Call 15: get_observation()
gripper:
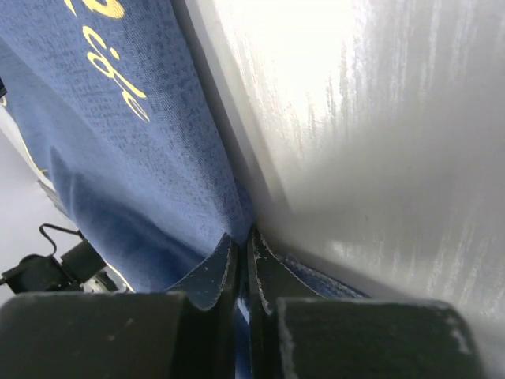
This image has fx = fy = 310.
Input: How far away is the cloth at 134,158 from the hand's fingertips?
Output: 3.0 inches
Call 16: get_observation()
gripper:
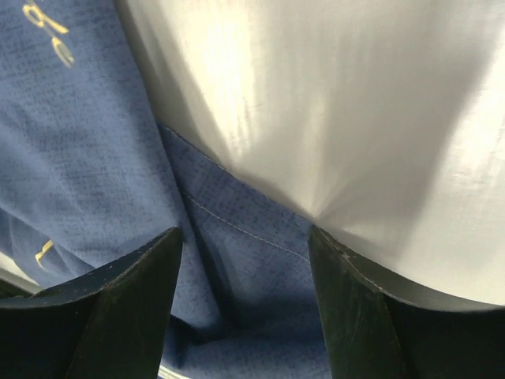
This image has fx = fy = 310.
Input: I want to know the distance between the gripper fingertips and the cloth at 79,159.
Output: 3.4 inches
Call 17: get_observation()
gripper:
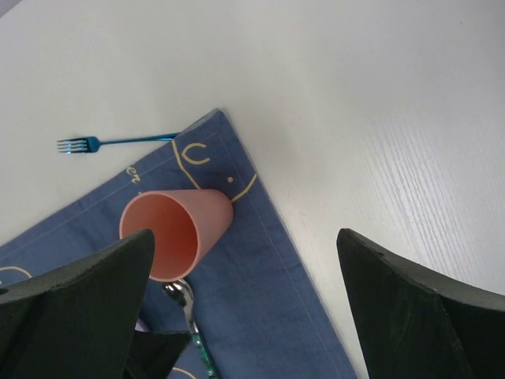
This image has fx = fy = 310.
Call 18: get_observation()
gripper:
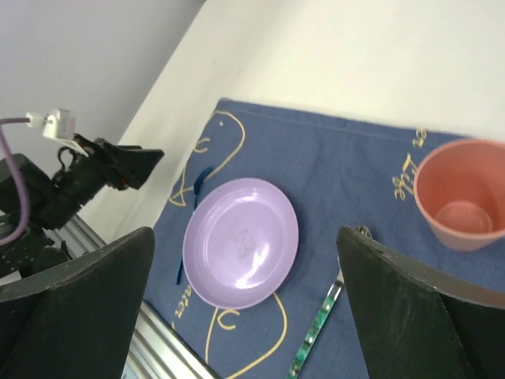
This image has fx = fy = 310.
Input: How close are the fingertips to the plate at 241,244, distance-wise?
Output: 13.4 inches
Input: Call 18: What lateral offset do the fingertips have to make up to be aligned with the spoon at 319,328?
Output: 3.4 inches right
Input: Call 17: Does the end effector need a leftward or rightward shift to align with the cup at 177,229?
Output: Left
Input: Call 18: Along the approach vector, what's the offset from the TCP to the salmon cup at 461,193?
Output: 5.4 inches
